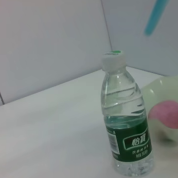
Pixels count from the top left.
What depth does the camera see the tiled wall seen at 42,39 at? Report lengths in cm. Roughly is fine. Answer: 88 cm
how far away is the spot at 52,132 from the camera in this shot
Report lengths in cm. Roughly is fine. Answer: 62 cm
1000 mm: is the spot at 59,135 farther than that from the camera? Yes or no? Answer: no
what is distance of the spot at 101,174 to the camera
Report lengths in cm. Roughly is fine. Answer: 45 cm
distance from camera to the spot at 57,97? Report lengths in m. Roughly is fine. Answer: 0.82 m
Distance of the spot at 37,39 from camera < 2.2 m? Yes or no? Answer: yes
